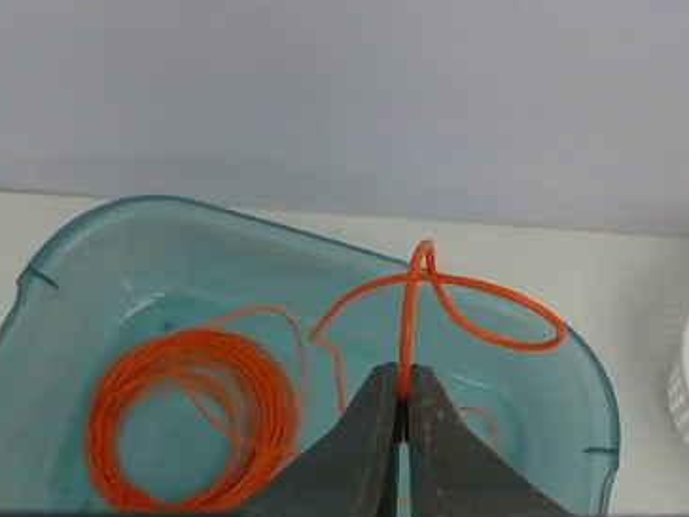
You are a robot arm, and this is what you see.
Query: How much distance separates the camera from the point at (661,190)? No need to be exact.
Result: Approximately 51 centimeters.
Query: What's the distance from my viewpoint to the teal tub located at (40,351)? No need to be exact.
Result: Approximately 47 centimeters.
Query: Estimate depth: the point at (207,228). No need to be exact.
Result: Approximately 49 centimeters.
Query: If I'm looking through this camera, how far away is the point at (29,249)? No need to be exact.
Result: Approximately 56 centimeters.
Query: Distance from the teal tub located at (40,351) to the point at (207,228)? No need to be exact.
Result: Approximately 13 centimeters.
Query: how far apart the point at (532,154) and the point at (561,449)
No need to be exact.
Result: Approximately 19 centimeters.
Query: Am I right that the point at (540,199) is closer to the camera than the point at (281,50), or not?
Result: No.
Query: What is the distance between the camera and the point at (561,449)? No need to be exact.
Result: Approximately 45 centimeters.
